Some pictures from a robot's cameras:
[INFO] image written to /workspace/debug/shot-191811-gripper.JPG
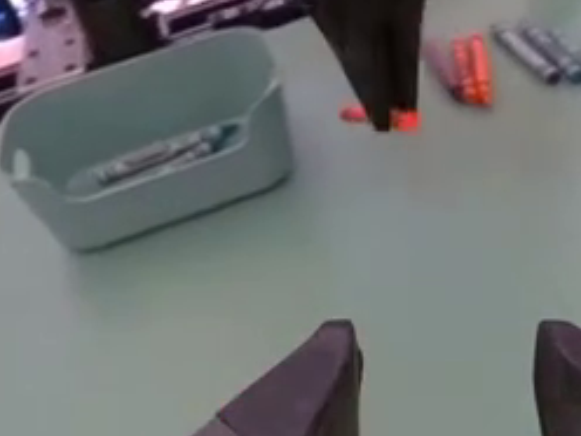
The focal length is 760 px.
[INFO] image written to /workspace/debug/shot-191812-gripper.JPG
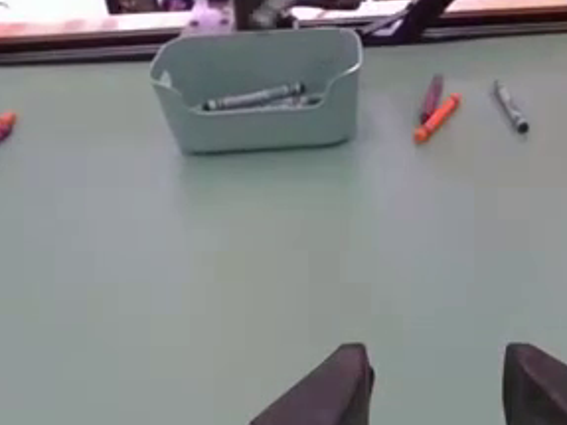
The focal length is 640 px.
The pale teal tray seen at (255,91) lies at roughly 52.8 centimeters from the camera.
